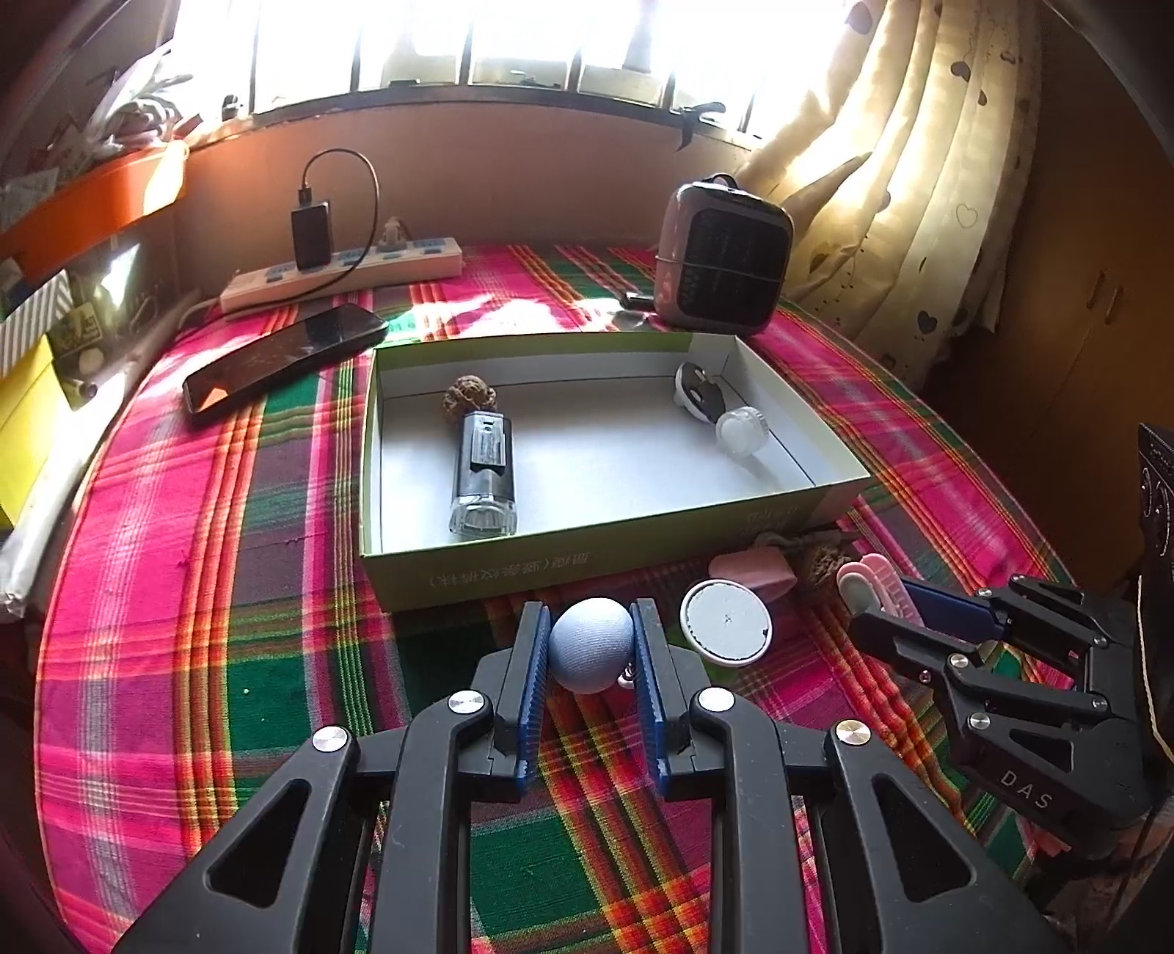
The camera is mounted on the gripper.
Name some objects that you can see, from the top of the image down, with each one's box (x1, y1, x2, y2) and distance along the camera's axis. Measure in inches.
1. black portable speaker: [655, 176, 794, 334], 12.6 in
2. black charger: [291, 182, 333, 272], 12.6 in
3. power strip: [219, 238, 463, 317], 14.8 in
4. black smartphone: [619, 291, 656, 313], 15.4 in
5. black smartphone: [183, 303, 386, 424], 8.9 in
6. green white box: [360, 332, 872, 612], 8.9 in
7. round white device: [674, 362, 726, 424], 10.3 in
8. round white device: [679, 580, 773, 668], 5.6 in

